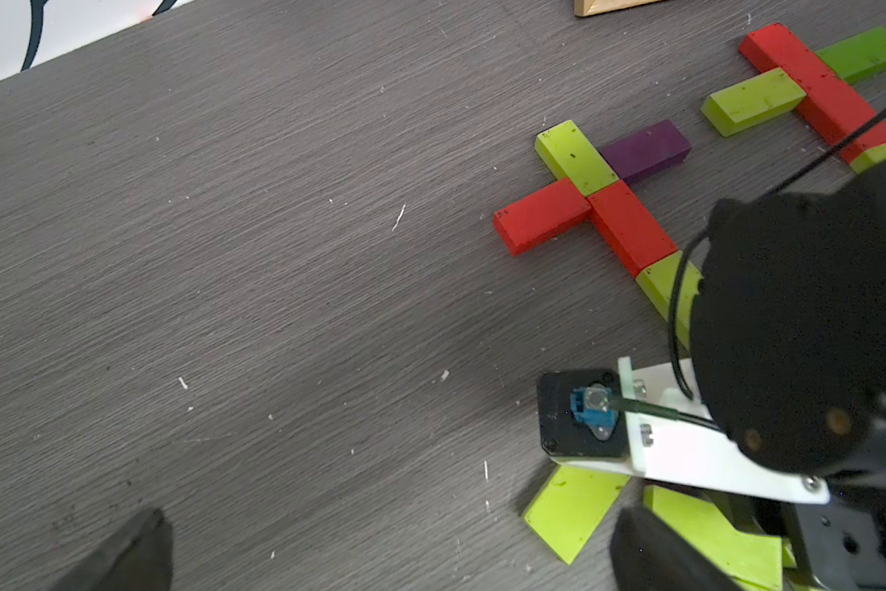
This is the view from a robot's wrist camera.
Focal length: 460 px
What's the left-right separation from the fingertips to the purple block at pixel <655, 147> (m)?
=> Right by 0.193 metres
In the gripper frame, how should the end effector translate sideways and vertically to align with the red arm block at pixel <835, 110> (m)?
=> Right by 0.319 metres, then up by 0.037 metres
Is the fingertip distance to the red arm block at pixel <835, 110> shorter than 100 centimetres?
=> Yes
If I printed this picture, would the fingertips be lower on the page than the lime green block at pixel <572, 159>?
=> Yes
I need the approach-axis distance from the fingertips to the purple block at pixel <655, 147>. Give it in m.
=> About 0.271 metres
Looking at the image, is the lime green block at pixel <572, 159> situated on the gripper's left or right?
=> Right
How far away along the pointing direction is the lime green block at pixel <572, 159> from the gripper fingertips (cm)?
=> About 27.1 centimetres
